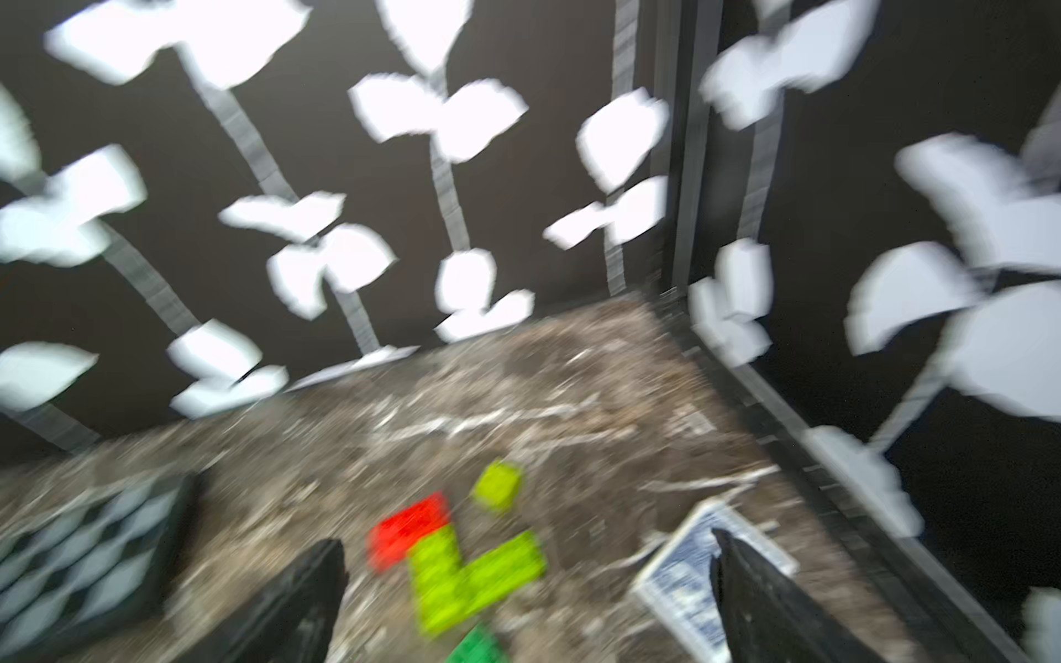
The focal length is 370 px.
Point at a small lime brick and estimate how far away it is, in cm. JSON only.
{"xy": [495, 491], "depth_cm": 34.4}
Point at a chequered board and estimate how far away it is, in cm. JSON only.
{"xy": [86, 564], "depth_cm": 33.9}
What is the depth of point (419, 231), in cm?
48.8
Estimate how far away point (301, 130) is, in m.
0.400
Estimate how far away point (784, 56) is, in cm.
32.1
